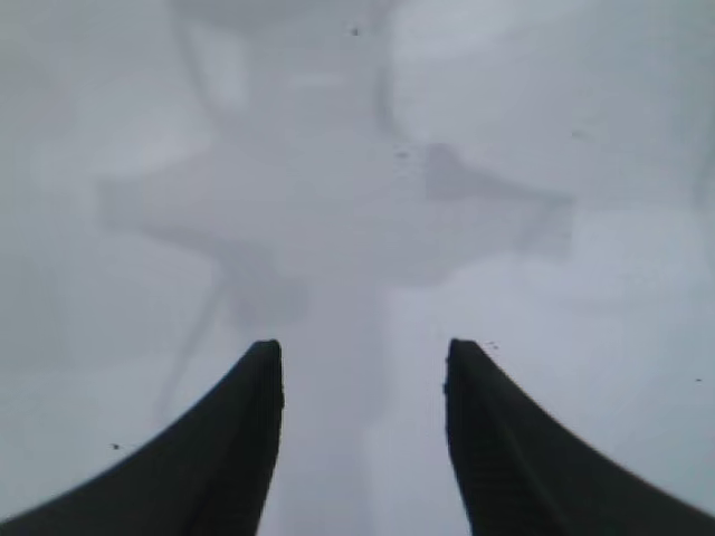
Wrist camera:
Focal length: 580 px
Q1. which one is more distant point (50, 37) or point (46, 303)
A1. Point (46, 303).

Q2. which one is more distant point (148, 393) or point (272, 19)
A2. Point (148, 393).

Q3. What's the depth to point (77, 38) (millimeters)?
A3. 197 millimeters.

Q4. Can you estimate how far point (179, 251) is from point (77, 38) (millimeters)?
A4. 82 millimeters.

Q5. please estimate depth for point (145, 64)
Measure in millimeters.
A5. 200 millimeters.

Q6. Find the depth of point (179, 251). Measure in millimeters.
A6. 226 millimeters.

